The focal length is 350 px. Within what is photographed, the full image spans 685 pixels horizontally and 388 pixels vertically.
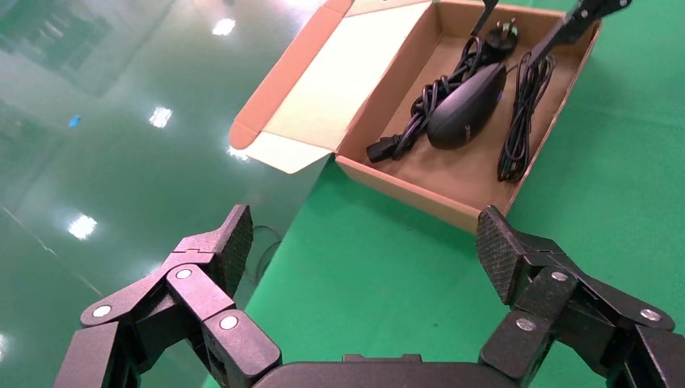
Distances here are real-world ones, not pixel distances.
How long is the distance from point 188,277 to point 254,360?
41 millimetres

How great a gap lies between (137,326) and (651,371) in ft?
0.408

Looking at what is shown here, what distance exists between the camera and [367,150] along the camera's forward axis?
43.2cm

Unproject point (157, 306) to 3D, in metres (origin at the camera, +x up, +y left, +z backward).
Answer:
(-0.031, 0.053, -0.099)

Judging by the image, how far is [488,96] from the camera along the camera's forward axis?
1.204ft

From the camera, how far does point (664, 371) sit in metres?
0.074

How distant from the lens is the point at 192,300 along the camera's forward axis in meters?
0.094

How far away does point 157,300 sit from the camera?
102 mm

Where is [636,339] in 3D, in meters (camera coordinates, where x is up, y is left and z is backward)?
(-0.035, -0.072, -0.086)

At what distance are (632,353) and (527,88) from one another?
341mm

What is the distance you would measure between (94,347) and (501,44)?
0.446m

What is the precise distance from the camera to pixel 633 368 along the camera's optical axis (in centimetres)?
8.5

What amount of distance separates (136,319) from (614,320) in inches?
5.05

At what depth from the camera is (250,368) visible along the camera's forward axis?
73mm

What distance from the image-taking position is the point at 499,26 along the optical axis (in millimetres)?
401

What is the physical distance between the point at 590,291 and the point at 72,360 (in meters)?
0.134

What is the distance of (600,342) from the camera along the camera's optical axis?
0.318 feet

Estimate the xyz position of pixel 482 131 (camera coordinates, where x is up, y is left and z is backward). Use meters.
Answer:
(0.077, -0.159, -0.401)
